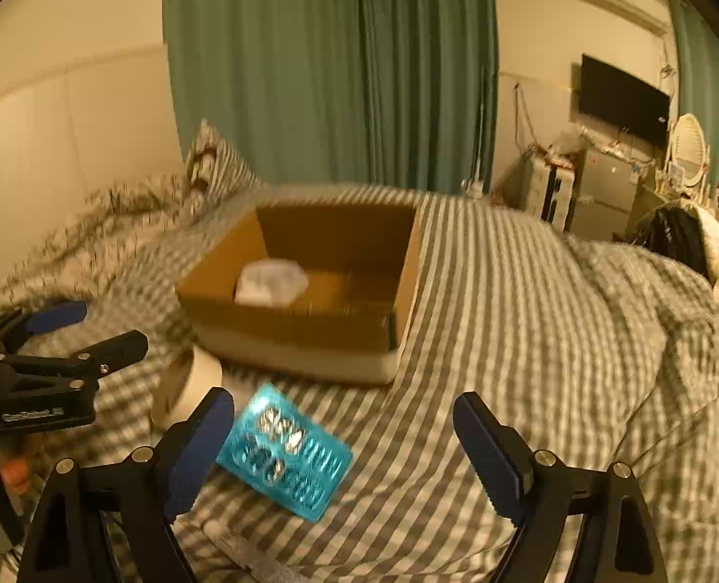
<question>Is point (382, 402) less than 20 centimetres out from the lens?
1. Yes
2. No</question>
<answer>2.</answer>
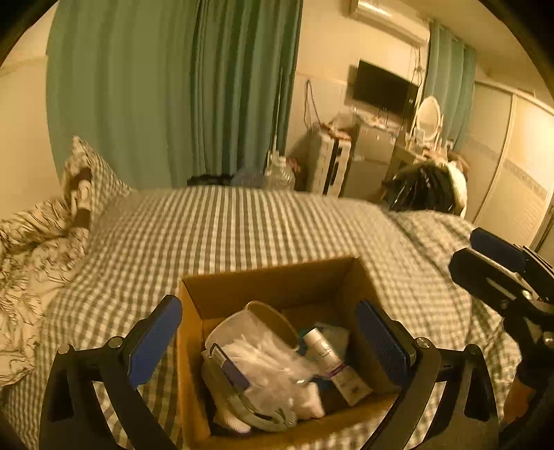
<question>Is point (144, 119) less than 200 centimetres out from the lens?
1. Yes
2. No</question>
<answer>1.</answer>
